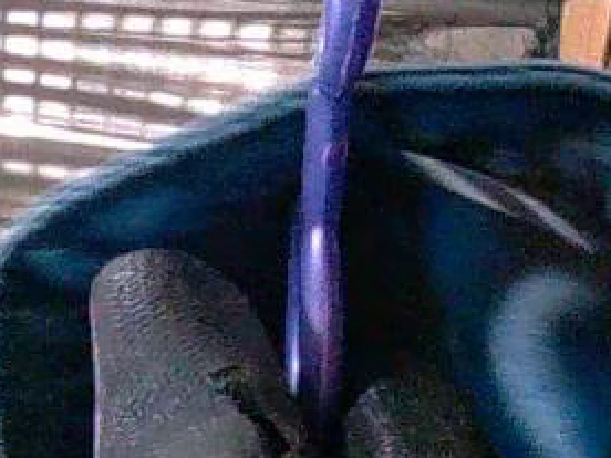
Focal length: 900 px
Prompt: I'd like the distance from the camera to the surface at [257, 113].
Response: 10.0 cm.

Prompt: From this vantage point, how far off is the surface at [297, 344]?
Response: 8.4 cm.

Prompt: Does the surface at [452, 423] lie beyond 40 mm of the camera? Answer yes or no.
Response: Yes.

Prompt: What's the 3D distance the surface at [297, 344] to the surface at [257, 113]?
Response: 2.9 cm.

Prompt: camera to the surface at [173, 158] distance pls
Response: 9.9 cm.

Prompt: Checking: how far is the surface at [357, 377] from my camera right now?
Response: 8.2 cm.

